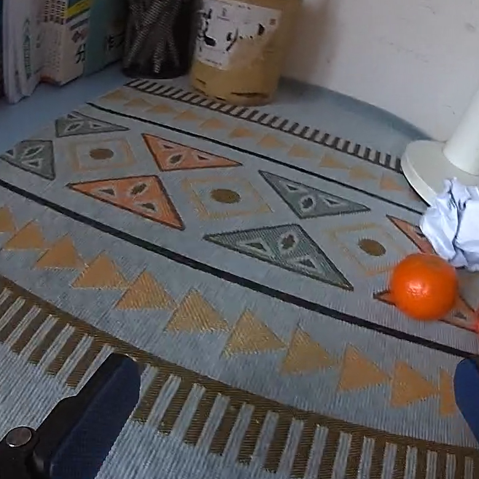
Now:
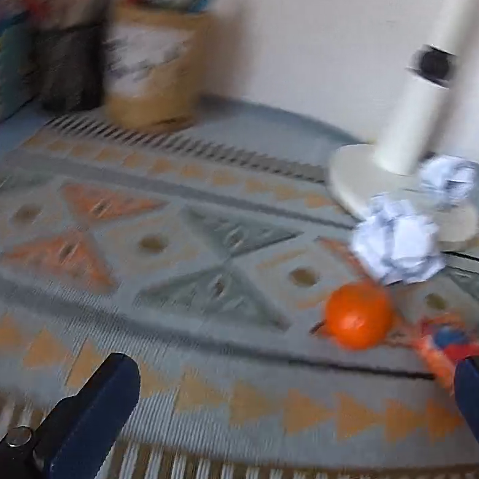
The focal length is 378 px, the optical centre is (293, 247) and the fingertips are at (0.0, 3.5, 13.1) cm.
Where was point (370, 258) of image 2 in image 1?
[437, 241]
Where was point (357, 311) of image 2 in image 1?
[422, 278]
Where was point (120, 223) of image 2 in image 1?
[193, 174]
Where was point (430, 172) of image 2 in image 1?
out of view
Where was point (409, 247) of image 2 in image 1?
[477, 230]
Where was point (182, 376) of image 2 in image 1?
[239, 317]
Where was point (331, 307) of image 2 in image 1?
[397, 275]
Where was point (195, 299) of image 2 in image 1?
[262, 249]
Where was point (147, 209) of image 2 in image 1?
[222, 166]
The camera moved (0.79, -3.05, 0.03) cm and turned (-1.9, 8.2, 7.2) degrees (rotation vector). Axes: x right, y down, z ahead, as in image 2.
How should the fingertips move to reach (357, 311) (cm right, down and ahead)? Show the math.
In image 1: (422, 278)
Lens distortion: small
With the camera's turn undone = (422, 278) rotated by (1.9, -8.2, -7.2) degrees = (366, 252)
Disparity in y = 252 - 311 = -59 px
Pixels from centre = 252 - 247 = 5 px
Depth = (focal length * move down - pixels from centre * move ahead) / disparity = (378 * (-3.05) - 5 * 0.03) / (-59) = (-1152.9 - 0.15) / (-59) = -1153.05 / (-59) = 19.5 cm
Right of the camera = (x - centre x) * depth / focal length = (357 - 293) * 19.5 / 378 = 3.3 cm
Down from the camera = (y - centre y) * depth / focal length = (311 - 247) * 19.5 / 378 = 3.3 cm
Offset = (right, down, depth) - fingertips = (3.3, 3.3, 19.5) - (0.0, 3.5, 13.1) = (3.3, -0.2, 6.4) cm
Between the fingers? no
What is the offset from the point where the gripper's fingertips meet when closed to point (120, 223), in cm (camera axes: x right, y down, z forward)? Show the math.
In image 1: (193, 174)
Lens distortion: noticeable, but triangulation still works here
With the camera's turn undone = (193, 174) rotated by (1.9, -8.2, -7.2) degrees = (122, 174)
Disparity in y = 174 - 223 = -49 px
Pixels from centre = 174 - 247 = -73 px
Depth = (focal length * move down - pixels from centre * move ahead) / disparity = (378 * (-3.05) - (-73) * 0.03) / (-49) = (-1152.9 - (-2.19)) / (-49) = -1150.71 / (-49) = 23.5 cm
Right of the camera ~ -11.7 cm
Down from the camera ~ -1.6 cm
Offset = (right, down, depth) - fingertips = (-11.7, -1.6, 23.5) - (0.0, 3.5, 13.1) = (-11.7, -5.1, 10.4) cm
Between the fingers? no
